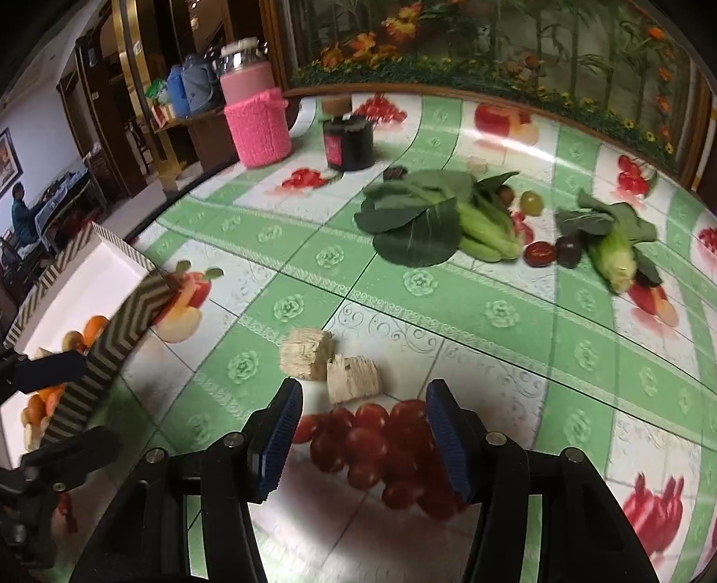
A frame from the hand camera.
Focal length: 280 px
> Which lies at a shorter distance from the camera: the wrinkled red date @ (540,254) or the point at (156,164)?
wrinkled red date @ (540,254)
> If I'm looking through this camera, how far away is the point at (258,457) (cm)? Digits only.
6.6
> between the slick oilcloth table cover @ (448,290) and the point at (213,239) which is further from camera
point at (213,239)
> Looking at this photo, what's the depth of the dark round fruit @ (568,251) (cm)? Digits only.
17.9
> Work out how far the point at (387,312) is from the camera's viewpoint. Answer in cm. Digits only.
17.3
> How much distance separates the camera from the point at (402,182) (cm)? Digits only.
21.7
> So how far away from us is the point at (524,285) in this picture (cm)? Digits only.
17.9
